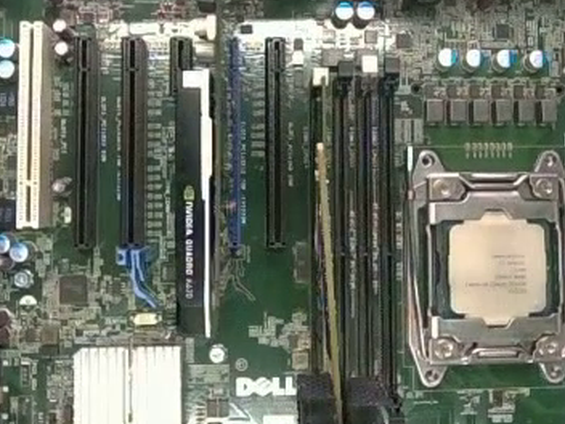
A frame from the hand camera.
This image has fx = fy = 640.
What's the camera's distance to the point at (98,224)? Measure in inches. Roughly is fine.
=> ~11 in
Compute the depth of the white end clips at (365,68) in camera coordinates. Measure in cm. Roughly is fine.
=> ~26 cm
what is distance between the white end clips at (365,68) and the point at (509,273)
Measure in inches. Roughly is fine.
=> ~4 in
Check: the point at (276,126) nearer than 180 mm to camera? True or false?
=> false
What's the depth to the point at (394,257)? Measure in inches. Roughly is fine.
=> ~11 in
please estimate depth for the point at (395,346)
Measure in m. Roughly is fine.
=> ~0.28 m
